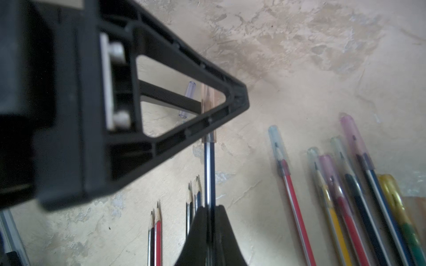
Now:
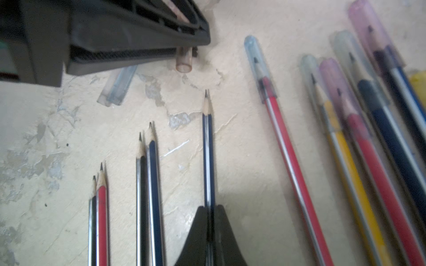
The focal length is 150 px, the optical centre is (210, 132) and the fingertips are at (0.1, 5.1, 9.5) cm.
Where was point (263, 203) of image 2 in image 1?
[279, 248]
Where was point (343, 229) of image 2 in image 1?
out of view
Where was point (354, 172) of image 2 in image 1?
[341, 236]
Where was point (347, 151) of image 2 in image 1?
[336, 221]
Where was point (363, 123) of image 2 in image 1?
[347, 204]
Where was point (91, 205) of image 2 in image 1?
[150, 234]
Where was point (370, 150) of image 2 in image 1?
[351, 224]
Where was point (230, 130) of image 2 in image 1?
[256, 191]
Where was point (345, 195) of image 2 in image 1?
[335, 251]
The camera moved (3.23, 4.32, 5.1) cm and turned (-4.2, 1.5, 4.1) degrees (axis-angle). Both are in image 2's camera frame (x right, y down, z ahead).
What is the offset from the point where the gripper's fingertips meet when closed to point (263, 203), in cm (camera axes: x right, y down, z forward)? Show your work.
Same point in image 1: (279, 248)
Lens distortion: small, but non-square pixels can throw off triangulation
Depth ≈ 9.3 cm
Right of the camera ≈ 3.3 cm
Down from the camera ≈ 4.1 cm
Offset = (right, down, depth) − fingertips = (3.3, 4.1, 9.3) − (0.1, 5.1, 9.5) = (3.2, -1.0, -0.2) cm
Between the fingers? maybe
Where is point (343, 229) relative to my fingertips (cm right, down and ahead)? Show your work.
Same point in image 1: out of view, so can't triangulate
Depth ≈ 8.1 cm
Right of the camera ≈ 7.2 cm
Down from the camera ≈ 4.9 cm
Offset = (right, down, depth) − fingertips = (7.2, 4.9, 8.1) − (0.1, 5.1, 9.5) = (7.1, -0.2, -1.4) cm
Between the fingers? no
